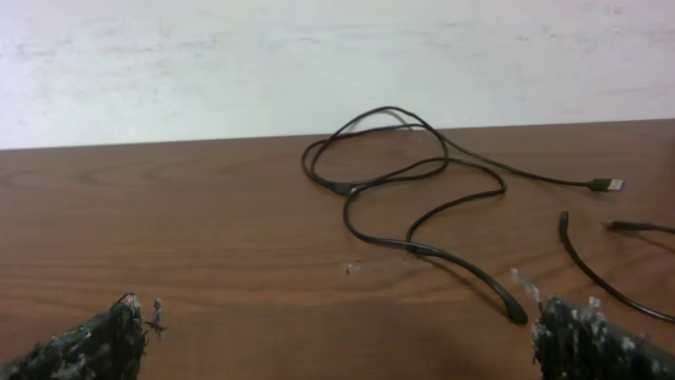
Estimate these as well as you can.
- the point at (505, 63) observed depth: 57.6 centimetres
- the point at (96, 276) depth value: 35.6 centimetres
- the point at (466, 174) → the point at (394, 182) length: 9.2 centimetres
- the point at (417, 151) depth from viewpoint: 55.9 centimetres
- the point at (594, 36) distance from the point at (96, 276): 68.3 centimetres
